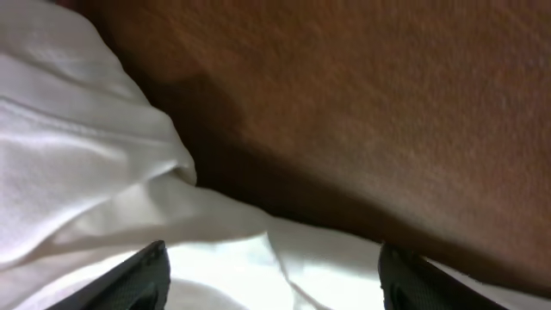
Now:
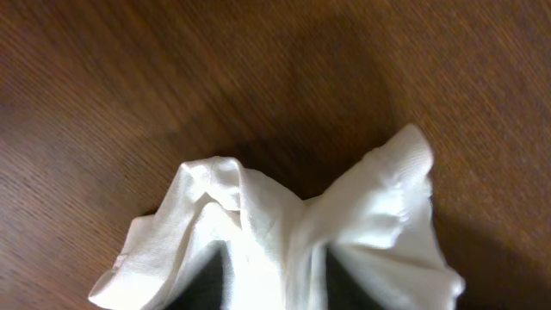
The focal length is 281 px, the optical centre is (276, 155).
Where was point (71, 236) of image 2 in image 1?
out of view
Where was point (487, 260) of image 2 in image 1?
[209, 100]
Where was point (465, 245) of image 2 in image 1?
[171, 90]
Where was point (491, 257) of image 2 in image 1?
[211, 95]
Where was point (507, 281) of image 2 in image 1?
[248, 118]
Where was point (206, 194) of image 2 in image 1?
out of view
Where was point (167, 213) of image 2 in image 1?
out of view
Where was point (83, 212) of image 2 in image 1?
out of view
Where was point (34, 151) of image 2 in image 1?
out of view
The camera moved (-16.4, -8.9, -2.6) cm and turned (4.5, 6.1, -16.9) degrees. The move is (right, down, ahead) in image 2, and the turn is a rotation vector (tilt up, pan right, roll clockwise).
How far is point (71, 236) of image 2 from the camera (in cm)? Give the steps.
Same point in image 1: out of view, so can't triangulate
Depth ≈ 13.8 cm
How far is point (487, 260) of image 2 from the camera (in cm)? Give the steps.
Same point in image 1: (209, 100)
Lens distortion: small
Without the rotation = (209, 100) rotated by (-4.5, -6.1, 16.9) degrees = (194, 99)
Disparity in x = 194 − 487 = -293 px
Pixels from centre = 194 − 276 = -82 px
Depth = (focal length × move right − pixels from centre × move ahead) / disparity = (281 × (-16.4) − (-82) × (-2.6)) / (-293) = (-4608.4 − 213.2) / (-293) = -4821.6 / (-293) = 16.5 cm
